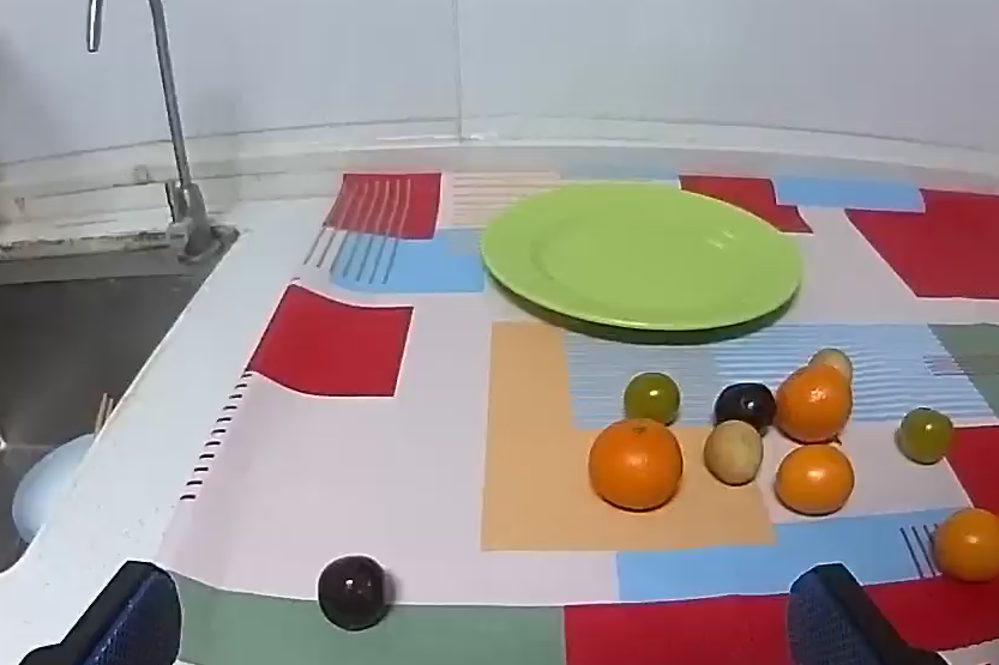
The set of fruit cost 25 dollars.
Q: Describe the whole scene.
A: A counter beside a sink is covered with a colorful patchwork-patterned cloth. A green plate sits toward the back, and small round fruits in orange, green, tan and dark purple are scattered in front of it. Two dark gripper fingers reach in from the bottom edge.
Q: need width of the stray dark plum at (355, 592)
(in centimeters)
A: 2.9 cm
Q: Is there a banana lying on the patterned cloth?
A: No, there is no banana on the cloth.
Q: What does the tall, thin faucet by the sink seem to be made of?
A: It seems to be made of metal.
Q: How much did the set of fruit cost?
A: The set of fruit cost 25 dollars.
